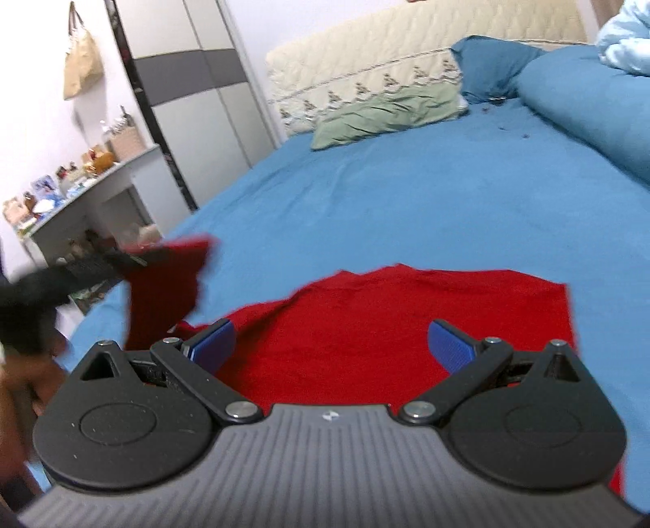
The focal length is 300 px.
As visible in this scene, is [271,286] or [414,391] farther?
[271,286]

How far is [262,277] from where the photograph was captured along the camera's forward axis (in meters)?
0.44

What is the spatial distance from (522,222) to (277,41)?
1.75 m

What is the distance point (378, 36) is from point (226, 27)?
102.4 cm

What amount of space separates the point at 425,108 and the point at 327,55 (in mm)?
702

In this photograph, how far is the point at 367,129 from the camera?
106.0 centimetres

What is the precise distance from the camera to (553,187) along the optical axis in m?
0.36

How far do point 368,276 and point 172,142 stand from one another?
119.8cm

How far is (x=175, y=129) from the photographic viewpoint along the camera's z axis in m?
1.15

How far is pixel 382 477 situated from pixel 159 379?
72 millimetres

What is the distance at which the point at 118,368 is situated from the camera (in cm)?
6.6

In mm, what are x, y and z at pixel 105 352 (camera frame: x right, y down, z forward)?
(-68, 30, 71)

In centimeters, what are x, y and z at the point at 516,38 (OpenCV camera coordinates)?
(85.4, -99.1, 90.6)

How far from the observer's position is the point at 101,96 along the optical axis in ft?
3.11

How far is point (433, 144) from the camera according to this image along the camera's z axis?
75.6 cm

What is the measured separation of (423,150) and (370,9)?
1097mm

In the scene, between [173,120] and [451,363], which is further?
[173,120]

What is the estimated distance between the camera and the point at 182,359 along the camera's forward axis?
0.252 feet

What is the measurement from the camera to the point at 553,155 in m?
0.45

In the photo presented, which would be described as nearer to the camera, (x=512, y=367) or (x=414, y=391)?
(x=512, y=367)

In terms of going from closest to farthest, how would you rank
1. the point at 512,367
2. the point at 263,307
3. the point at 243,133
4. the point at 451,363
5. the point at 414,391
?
the point at 512,367, the point at 451,363, the point at 414,391, the point at 263,307, the point at 243,133

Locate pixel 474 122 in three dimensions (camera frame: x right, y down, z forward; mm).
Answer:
(477, -439, 841)

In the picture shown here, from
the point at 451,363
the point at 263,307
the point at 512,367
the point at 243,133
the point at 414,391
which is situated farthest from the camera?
the point at 243,133
